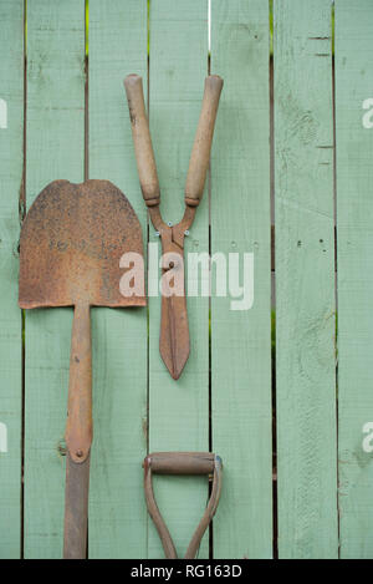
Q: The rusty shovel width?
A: I'd put it at 0.6 ft.
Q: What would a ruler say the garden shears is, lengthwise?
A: Best guess, 1.5 ft.
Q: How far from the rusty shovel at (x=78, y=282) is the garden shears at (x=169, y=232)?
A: approx 0.5 ft
